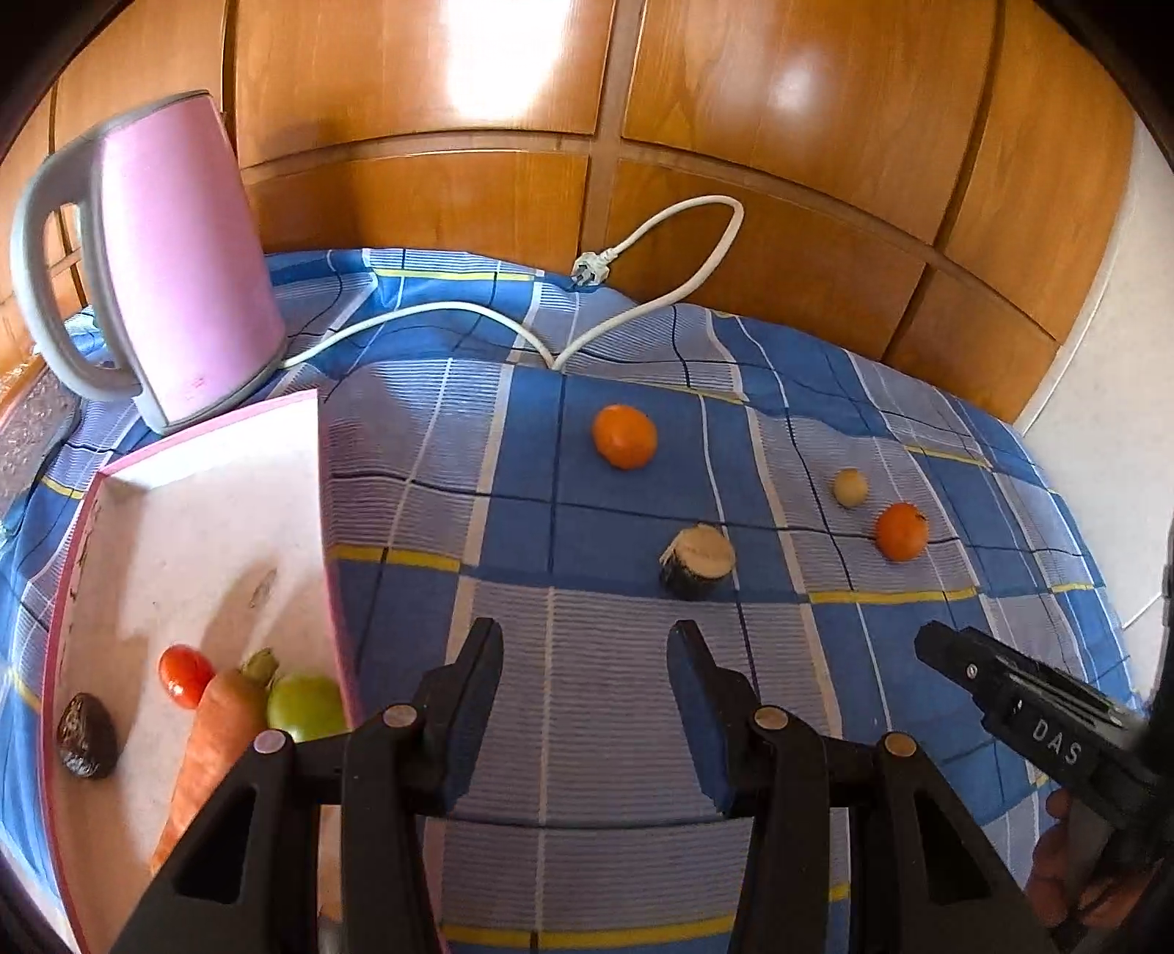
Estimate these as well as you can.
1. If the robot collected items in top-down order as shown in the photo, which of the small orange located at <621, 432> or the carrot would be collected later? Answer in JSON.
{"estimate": "the carrot"}
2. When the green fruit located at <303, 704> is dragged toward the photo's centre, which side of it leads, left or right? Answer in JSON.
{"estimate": "right"}
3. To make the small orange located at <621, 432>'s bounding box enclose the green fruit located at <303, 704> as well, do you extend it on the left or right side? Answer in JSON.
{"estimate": "left"}
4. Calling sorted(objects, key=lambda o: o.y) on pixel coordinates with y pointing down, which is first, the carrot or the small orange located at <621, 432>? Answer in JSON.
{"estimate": "the small orange"}
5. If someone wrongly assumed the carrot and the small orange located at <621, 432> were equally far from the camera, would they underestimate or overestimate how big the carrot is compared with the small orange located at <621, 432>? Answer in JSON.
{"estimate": "overestimate"}
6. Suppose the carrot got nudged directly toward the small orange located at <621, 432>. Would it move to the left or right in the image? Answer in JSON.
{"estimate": "right"}
